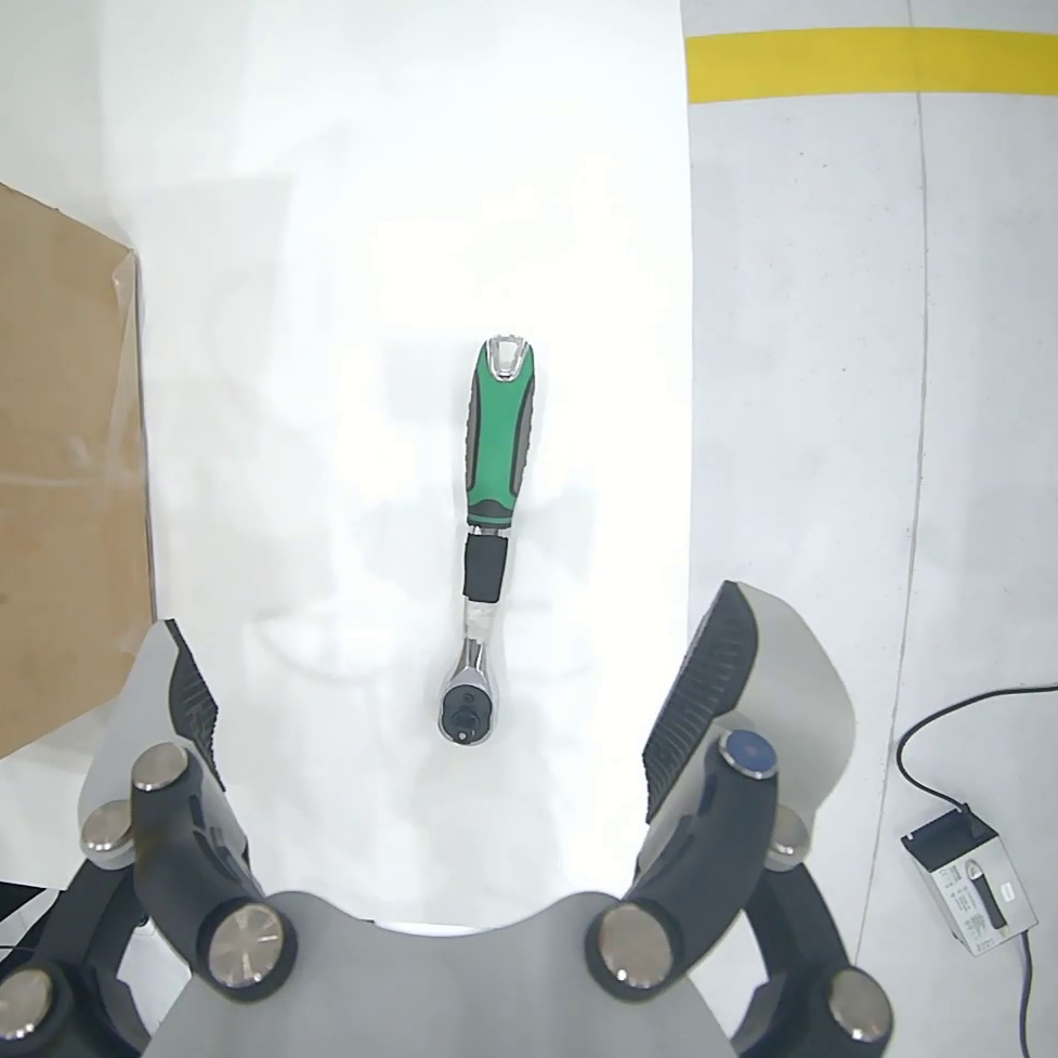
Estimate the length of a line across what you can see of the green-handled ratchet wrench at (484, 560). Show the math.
True span: about 19.8 cm
Endpoints: (465, 744), (508, 336)
Span in the image = sqrt((508 - 465)^2 + (744 - 336)^2) = 410 px
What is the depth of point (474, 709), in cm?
27.0
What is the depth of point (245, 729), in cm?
32.1
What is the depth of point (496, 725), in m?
0.296
